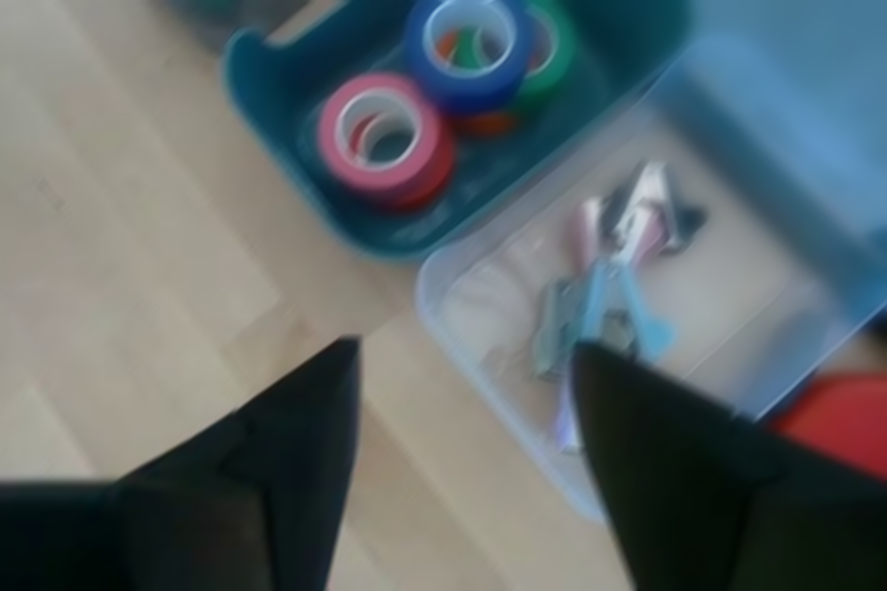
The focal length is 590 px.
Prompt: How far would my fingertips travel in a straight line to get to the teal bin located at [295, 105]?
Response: 27.0 cm

